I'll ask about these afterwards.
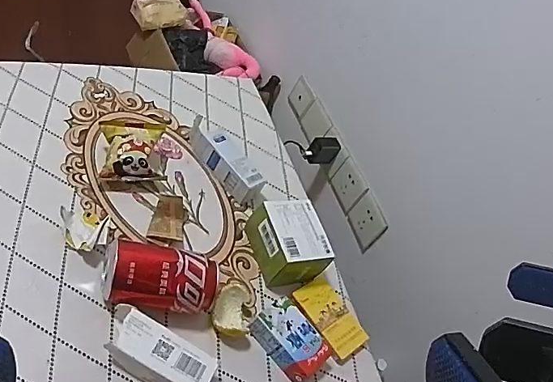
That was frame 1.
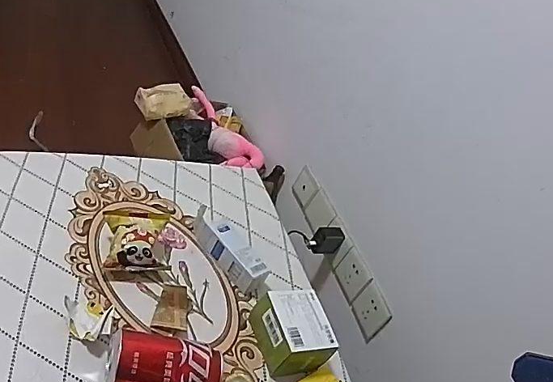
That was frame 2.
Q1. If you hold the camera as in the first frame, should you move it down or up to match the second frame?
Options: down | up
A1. up

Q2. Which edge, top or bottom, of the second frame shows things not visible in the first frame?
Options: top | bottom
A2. top

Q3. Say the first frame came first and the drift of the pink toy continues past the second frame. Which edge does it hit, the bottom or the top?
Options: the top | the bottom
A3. the bottom

